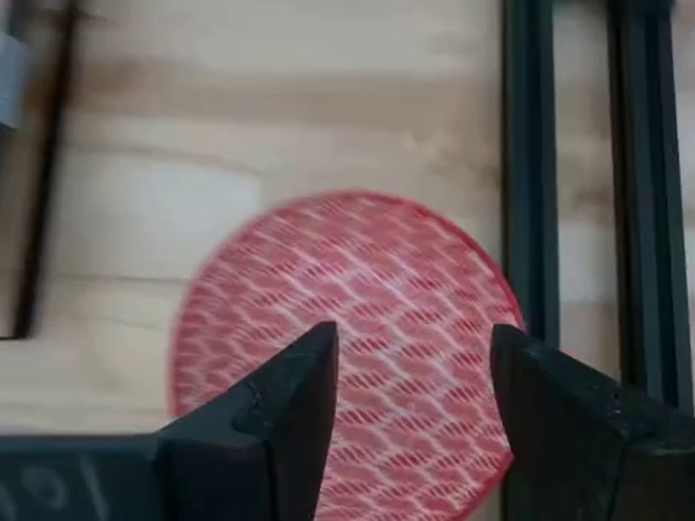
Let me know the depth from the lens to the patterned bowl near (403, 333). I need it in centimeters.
About 16.4 cm.
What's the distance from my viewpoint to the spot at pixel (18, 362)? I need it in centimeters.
About 21.8 cm.
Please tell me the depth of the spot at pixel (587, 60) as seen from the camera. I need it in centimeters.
About 23.2 cm.
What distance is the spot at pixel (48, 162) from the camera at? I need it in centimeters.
About 23.1 cm.
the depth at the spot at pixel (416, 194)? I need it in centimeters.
About 22.1 cm.
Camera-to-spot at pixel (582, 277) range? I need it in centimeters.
About 21.7 cm.
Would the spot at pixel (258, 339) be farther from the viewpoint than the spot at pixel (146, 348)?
No.
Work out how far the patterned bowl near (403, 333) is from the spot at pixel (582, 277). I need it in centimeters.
About 10.8 cm.
